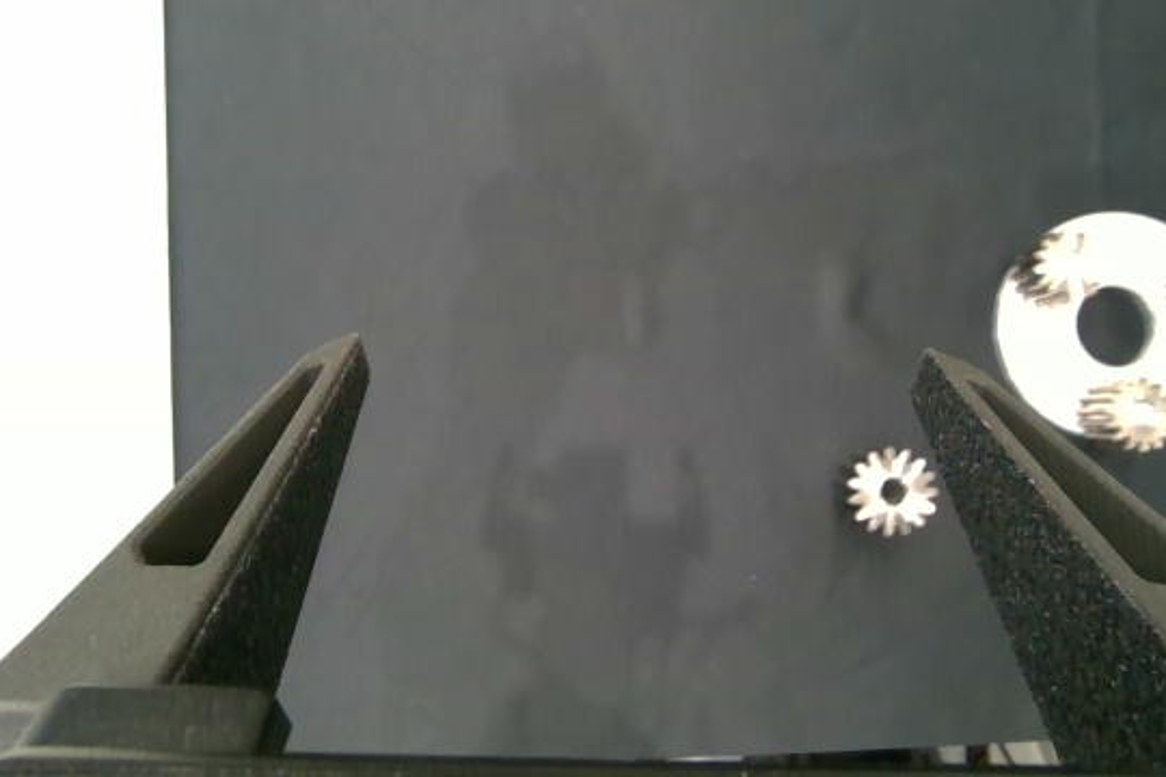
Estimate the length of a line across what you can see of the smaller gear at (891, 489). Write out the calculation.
True size ≈ 5.3 cm
Endpoints: (891, 447), (891, 536)
Size in pixels = 536 − 447 = 89 px
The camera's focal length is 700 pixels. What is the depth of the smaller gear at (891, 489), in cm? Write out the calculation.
Distance = focal length × true size ÷ size in pixels = 700 × 5.3 ÷ 89 = 41.7 cm
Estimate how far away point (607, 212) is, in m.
0.45
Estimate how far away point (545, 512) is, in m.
0.43
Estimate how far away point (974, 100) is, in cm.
44.7
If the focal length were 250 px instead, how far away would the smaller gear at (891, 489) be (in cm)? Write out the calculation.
Distance = focal length × true size ÷ size in pixels = 250 × 5.3 ÷ 89 = 14.9 cm
